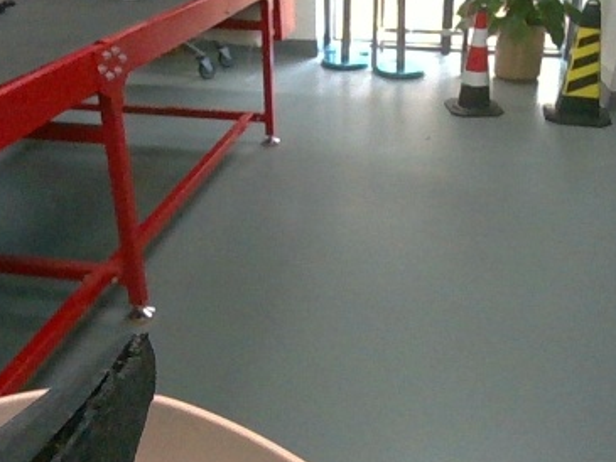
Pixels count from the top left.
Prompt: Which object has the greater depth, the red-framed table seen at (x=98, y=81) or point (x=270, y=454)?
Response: The red-framed table seen at (x=98, y=81)

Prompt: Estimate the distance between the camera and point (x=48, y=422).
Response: 3.3 in

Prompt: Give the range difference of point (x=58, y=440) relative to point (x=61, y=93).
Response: -56.7 in

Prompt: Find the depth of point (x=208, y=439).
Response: 9.7 in

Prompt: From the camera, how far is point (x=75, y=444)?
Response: 3.2 in

